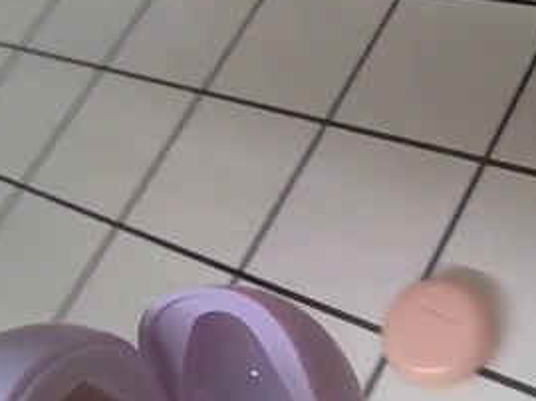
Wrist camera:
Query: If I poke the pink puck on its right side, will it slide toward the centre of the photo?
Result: yes
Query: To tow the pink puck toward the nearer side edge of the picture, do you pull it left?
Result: no
